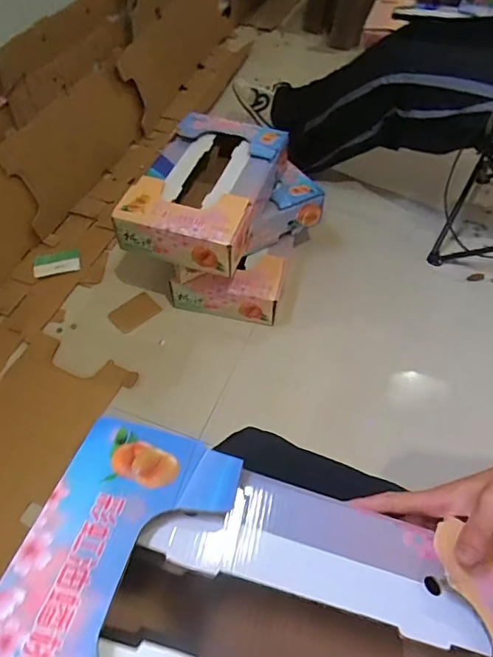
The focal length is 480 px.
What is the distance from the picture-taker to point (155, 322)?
112.2 centimetres

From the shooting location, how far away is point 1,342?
1088 millimetres

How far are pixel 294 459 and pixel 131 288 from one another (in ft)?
2.609

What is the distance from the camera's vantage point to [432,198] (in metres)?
1.430

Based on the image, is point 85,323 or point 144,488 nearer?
point 144,488

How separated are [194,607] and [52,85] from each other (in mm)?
1302

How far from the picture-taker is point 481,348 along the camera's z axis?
118.3 centimetres

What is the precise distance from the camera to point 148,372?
3.534 ft

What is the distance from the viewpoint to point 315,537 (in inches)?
14.81

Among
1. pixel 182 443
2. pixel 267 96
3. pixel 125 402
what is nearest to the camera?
pixel 182 443

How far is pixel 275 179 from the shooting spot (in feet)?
3.561

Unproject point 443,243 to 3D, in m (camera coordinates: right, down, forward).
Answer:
(0.527, -0.227, 1.276)

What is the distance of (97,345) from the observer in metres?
1.090

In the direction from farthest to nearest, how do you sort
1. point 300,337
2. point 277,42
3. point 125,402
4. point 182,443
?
point 277,42 → point 300,337 → point 125,402 → point 182,443

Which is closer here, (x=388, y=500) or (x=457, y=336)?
(x=388, y=500)

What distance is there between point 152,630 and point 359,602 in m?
0.164

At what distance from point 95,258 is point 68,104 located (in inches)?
17.64

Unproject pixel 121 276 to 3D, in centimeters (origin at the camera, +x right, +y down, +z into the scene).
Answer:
(-32.0, -13.3, 121.5)

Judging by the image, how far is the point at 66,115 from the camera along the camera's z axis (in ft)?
4.334

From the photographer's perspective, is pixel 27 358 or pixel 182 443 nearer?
pixel 182 443

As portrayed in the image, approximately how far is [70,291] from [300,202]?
60.8 centimetres

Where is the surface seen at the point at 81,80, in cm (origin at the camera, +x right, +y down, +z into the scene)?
(-45.0, -67.5, 129.7)

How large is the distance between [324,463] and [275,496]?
0.183 m
